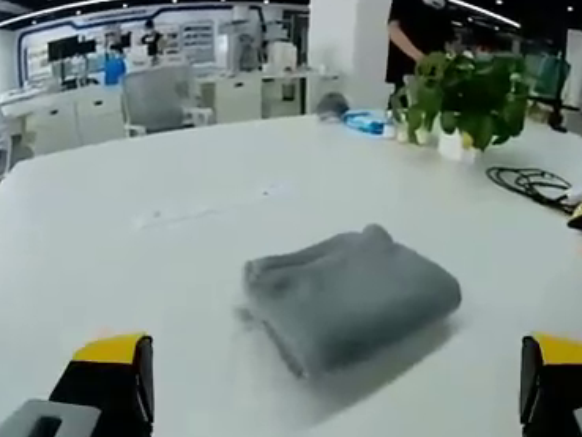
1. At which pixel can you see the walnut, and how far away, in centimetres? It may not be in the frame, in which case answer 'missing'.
missing
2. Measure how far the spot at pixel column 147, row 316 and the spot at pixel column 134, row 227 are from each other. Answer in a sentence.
The distance of the spot at pixel column 147, row 316 from the spot at pixel column 134, row 227 is about 21.3 centimetres.
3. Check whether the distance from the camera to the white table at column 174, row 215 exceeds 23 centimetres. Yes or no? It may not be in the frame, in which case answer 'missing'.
Yes
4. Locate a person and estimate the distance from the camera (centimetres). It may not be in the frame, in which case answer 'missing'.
column 418, row 18, 140.3 centimetres
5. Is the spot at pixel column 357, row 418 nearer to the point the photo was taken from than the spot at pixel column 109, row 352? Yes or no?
No
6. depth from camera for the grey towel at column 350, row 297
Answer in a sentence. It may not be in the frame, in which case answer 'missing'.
In camera coordinates, the grey towel at column 350, row 297 has a depth of 31.0 centimetres.
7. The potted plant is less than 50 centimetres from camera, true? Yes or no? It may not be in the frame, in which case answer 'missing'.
No
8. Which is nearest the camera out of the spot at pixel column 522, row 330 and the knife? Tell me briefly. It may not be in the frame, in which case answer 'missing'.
missing
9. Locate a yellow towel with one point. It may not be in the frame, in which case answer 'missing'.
missing
